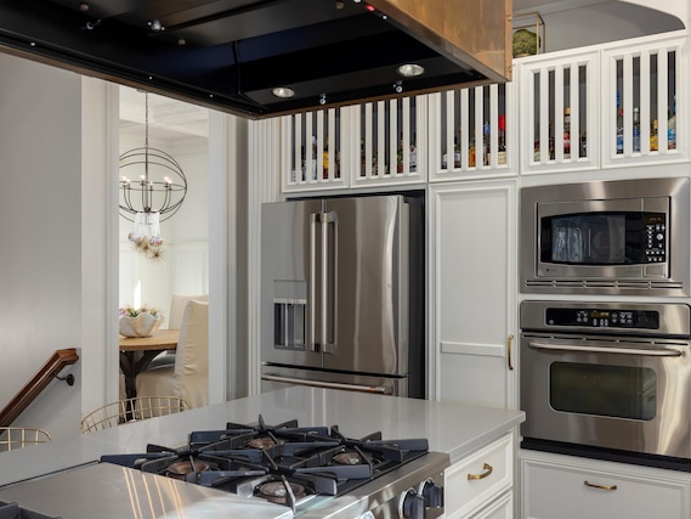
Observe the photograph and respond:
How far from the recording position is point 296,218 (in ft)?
11.3

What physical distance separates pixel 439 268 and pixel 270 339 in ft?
3.09

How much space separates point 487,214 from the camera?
3180 millimetres

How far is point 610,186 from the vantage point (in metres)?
2.87

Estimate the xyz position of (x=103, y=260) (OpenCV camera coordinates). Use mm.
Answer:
(-1305, 7, 3686)

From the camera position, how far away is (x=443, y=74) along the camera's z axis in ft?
5.82

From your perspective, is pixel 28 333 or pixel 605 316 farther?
pixel 28 333

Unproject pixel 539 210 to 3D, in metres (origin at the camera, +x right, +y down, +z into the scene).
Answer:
(0.86, -0.21, 3.04)

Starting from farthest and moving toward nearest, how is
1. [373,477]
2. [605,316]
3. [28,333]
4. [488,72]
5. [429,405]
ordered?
[28,333] → [605,316] → [429,405] → [488,72] → [373,477]

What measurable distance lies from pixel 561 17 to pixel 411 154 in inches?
42.7

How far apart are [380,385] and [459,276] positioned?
631 mm

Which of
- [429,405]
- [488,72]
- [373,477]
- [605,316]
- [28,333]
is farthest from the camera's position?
[28,333]

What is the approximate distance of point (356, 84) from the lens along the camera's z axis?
1809 mm

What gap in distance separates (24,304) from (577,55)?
3.18 meters

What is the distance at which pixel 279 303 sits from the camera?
3.49m

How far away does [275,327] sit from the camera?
3503 mm

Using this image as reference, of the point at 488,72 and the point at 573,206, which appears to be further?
the point at 573,206

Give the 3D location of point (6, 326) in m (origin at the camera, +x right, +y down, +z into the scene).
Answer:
(-1.99, 0.39, 3.99)

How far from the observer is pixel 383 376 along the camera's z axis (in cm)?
320

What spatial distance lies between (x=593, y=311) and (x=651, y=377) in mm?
341

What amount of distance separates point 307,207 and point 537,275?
1.14 meters

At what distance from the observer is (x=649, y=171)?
2822mm

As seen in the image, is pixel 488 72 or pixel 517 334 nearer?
pixel 488 72
